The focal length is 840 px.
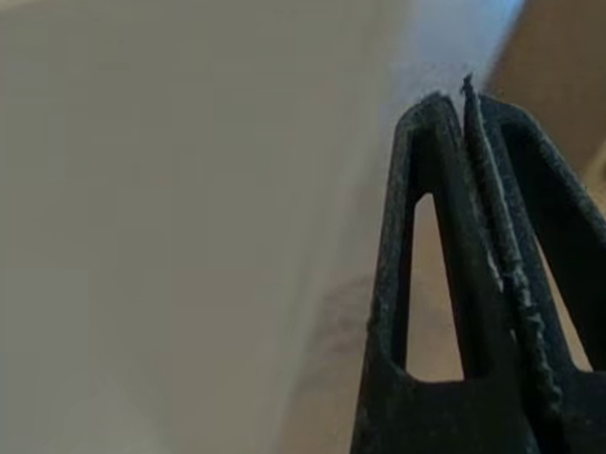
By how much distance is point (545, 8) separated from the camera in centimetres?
133.0

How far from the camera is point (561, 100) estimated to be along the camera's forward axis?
4.573ft

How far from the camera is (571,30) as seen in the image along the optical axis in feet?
4.293

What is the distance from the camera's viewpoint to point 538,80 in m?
1.422

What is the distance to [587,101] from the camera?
134.3 cm

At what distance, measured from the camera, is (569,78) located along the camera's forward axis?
4.442 feet
